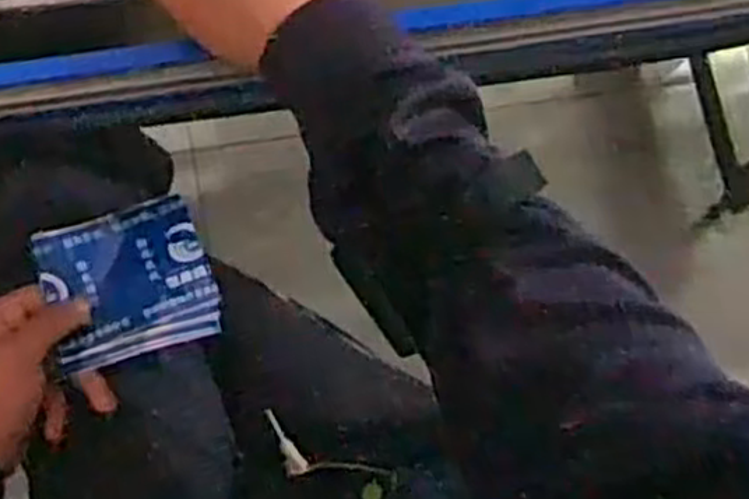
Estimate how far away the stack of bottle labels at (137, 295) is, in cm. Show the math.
Edge pixels: (47, 299), (206, 252)
Physical size ≈ 10.3 cm
Size in the image = √((206 - 47)² + (299 - 252)²) = 166 px
Focal length ≈ 980 px
Distance = focal length × physical size / size in the image = 980 × 10.3 / 166 = 60.8 cm
